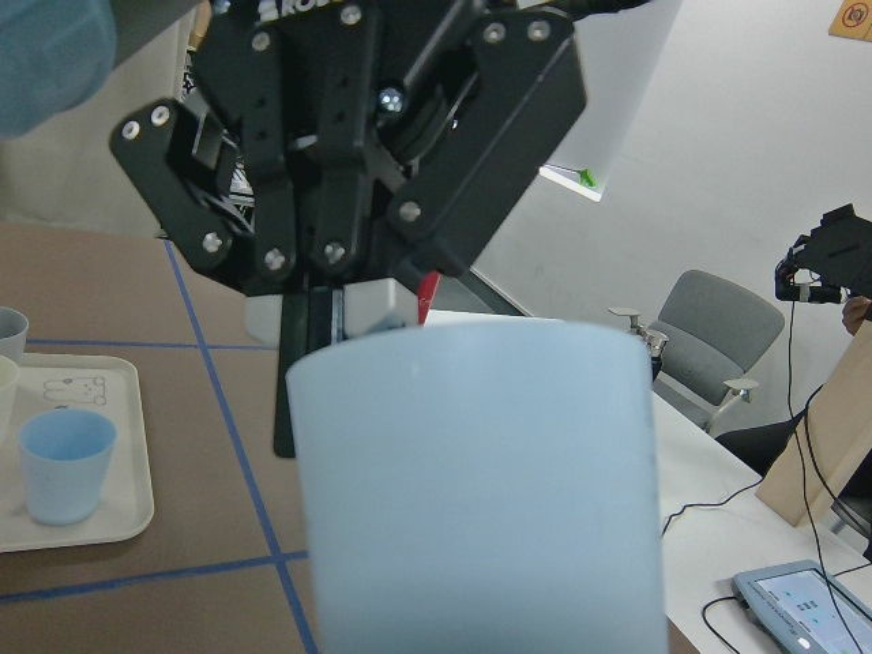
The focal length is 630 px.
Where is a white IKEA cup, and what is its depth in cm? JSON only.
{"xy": [477, 455], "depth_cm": 12.4}
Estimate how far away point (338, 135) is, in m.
0.169
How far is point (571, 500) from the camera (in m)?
0.127
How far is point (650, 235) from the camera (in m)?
3.036
